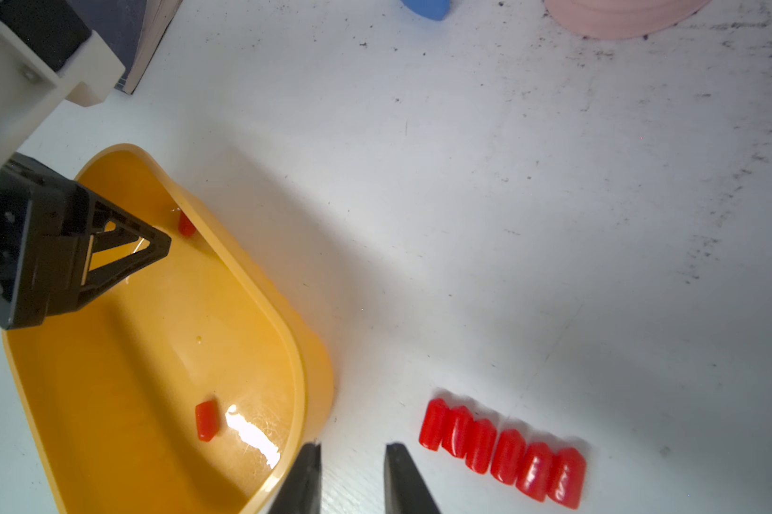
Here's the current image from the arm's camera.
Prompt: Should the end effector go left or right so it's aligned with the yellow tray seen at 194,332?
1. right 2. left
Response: 2.

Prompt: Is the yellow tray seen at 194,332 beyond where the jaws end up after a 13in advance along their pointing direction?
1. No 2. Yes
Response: 1.

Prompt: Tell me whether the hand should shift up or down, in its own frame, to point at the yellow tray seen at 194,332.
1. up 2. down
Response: 2.

